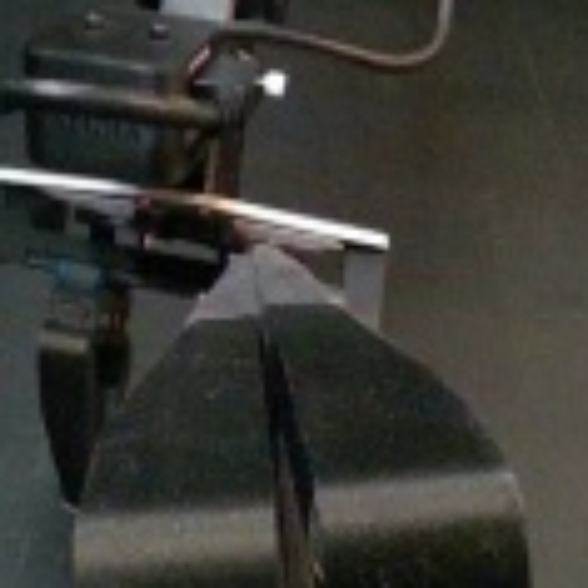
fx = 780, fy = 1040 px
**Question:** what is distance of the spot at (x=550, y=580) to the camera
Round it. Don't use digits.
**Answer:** Forty centimetres.

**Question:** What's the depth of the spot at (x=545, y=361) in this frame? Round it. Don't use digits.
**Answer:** Forty-seven centimetres.

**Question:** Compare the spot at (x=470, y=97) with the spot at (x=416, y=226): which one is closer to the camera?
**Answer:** The spot at (x=416, y=226).

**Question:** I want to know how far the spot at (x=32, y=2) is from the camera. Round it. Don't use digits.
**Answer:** Sixty-one centimetres.

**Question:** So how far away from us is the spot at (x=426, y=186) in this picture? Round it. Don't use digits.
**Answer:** Fifty-four centimetres.

